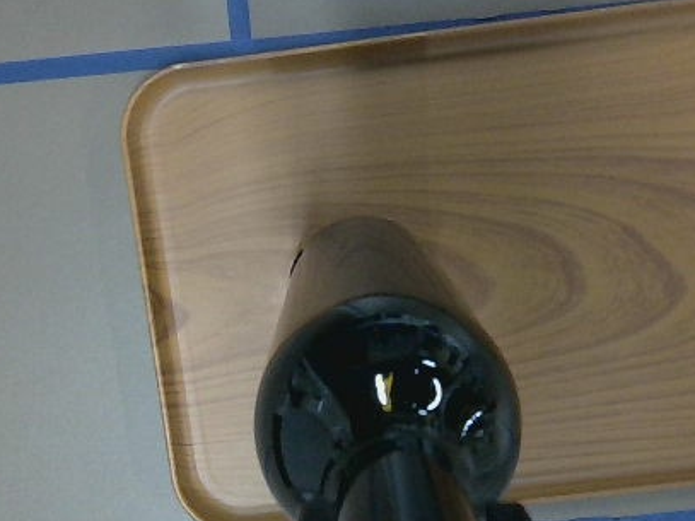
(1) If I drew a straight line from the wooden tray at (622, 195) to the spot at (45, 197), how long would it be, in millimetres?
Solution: Roughly 272 millimetres.
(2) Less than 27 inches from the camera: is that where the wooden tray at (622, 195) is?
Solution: Yes
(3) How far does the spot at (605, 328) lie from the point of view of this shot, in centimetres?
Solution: 37.1 centimetres.
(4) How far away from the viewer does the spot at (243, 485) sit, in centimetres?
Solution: Close to 38.5 centimetres.
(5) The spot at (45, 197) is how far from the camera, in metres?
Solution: About 0.377 metres from the camera.
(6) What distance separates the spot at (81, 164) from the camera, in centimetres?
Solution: 37.5 centimetres, roughly.
